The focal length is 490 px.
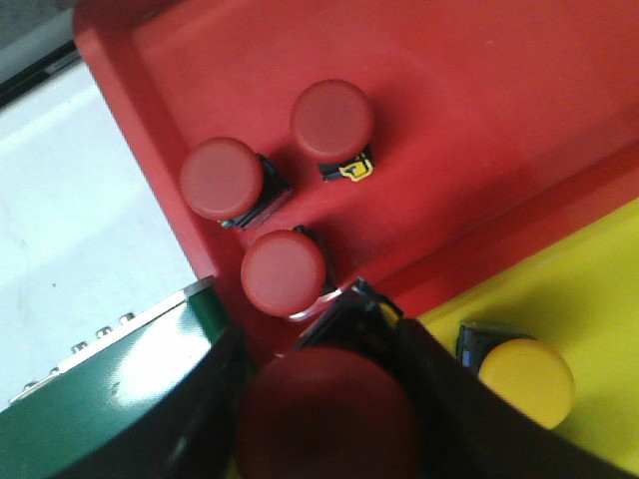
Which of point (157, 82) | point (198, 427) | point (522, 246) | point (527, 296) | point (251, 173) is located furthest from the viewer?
point (157, 82)

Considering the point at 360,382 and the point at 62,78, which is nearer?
the point at 360,382

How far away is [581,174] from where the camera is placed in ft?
0.899

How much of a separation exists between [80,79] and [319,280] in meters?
0.217

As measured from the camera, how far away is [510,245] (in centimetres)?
25.4

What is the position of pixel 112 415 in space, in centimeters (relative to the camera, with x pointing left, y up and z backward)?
(9.6, -8.8, -23.2)

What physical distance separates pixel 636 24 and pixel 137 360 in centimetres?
32.3

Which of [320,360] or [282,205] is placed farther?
[282,205]

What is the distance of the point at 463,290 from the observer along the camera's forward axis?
255 millimetres

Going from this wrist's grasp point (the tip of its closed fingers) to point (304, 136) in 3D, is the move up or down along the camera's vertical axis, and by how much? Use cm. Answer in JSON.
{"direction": "up", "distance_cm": 7.4}

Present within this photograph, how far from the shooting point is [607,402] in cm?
27.5

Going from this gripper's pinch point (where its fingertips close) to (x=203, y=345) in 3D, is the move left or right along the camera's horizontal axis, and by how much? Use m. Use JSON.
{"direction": "left", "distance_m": 0.056}

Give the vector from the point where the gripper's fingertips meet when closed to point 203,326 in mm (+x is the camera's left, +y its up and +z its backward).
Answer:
(56, -14, -114)

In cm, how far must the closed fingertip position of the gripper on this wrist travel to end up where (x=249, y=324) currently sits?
15.8

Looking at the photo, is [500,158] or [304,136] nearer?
[304,136]

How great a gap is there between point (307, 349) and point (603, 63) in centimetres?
27.4

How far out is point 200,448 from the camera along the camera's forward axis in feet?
0.228

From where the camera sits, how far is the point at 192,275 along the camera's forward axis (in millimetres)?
304

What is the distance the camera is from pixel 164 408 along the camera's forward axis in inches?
3.12

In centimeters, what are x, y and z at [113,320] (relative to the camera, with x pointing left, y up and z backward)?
(12.7, -5.8, -30.8)

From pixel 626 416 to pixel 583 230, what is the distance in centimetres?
11.1

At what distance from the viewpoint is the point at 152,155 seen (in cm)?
27.8

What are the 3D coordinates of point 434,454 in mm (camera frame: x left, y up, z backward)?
(-20, -38, -83)

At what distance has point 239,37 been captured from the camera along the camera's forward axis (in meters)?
0.304

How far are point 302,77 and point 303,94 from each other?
79 mm

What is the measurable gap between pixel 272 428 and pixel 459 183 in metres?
0.228

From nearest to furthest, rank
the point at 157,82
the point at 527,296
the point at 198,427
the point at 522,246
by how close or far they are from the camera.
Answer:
the point at 198,427 → the point at 522,246 → the point at 527,296 → the point at 157,82
